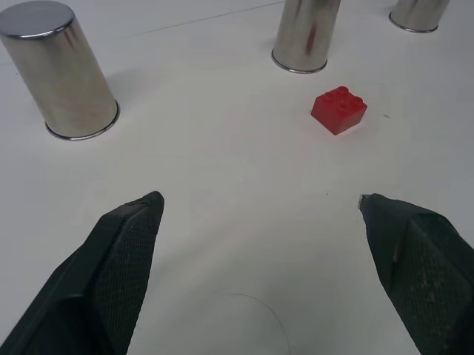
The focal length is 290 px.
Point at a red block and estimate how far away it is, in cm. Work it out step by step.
Location: (338, 110)
Endpoints: (323, 95), (356, 124)
Apparent span = √((356 - 323)² + (124 - 95)²) = 44 px
Physical span ≈ 3.8 cm
Distance = focal length × physical span / apparent span = 290 × 3.8 / 44 = 25.0 cm
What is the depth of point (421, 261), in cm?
6.8
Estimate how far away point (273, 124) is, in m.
0.252
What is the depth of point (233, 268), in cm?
17.5
